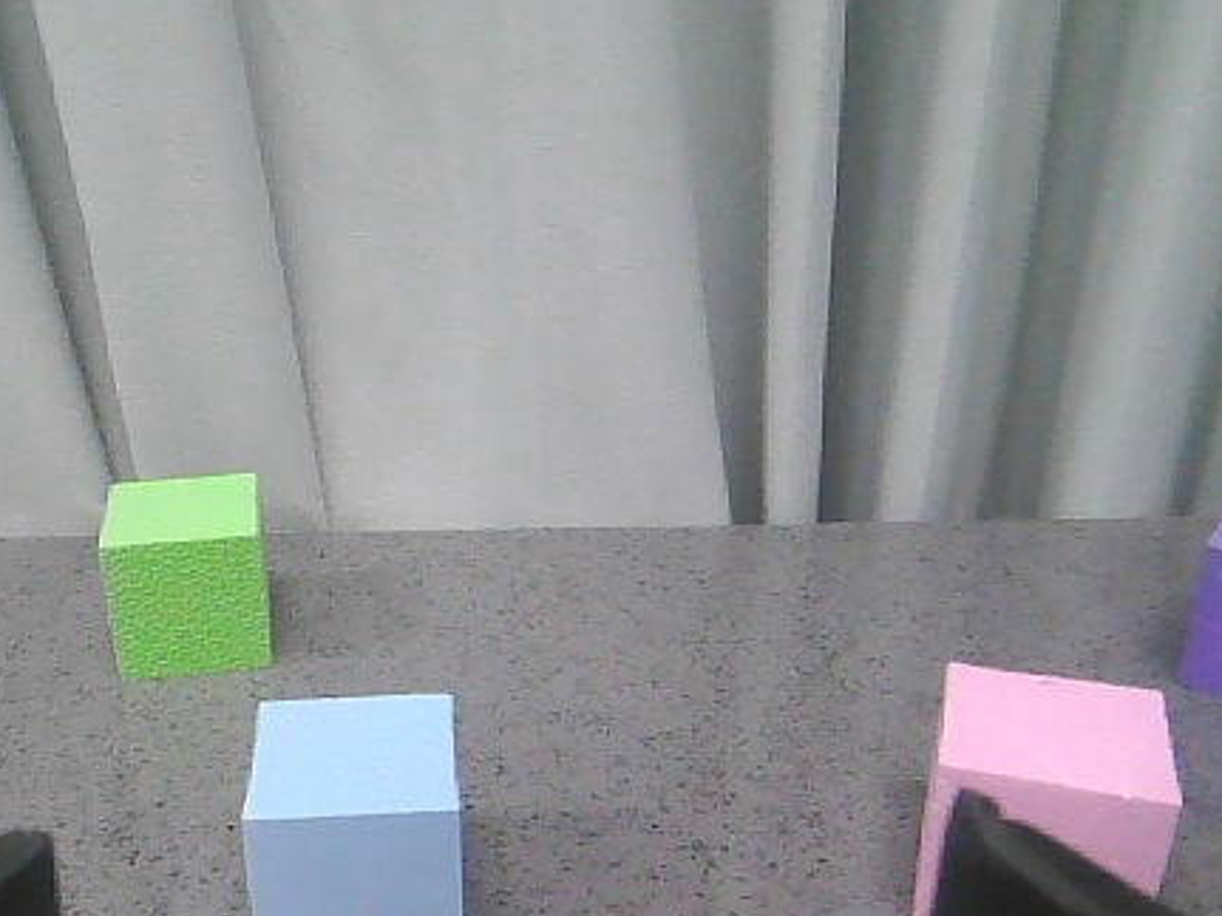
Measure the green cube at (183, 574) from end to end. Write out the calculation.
True size ≈ 8.0 cm
Endpoints: (175, 480), (193, 670)
Size in the image = √((193 − 175)² + (670 − 480)²) = 191 px
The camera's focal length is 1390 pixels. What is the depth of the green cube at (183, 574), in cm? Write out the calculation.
Distance = focal length × true size / size in the image = 1390 × 8.0 / 191 = 58.2 cm
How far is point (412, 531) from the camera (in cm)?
67.6
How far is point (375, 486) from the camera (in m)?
0.680
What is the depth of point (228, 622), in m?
0.554
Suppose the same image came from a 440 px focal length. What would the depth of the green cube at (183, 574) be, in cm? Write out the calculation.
Distance = focal length × true size / size in the image = 440 × 8.0 / 191 = 18.4 cm
